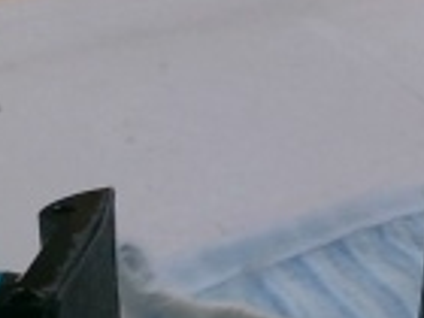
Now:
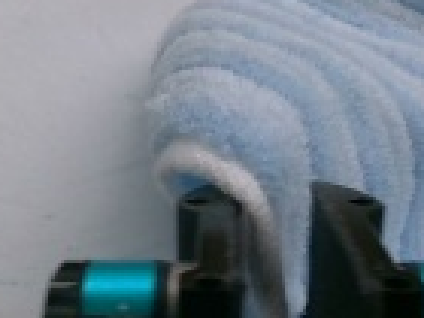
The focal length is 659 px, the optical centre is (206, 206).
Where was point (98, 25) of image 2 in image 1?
out of view
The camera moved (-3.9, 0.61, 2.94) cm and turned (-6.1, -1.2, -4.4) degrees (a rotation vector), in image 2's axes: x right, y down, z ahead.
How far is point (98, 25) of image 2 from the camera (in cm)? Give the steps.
Match in image 1: out of view, so can't triangulate
Estimated depth ≈ 22.1 cm
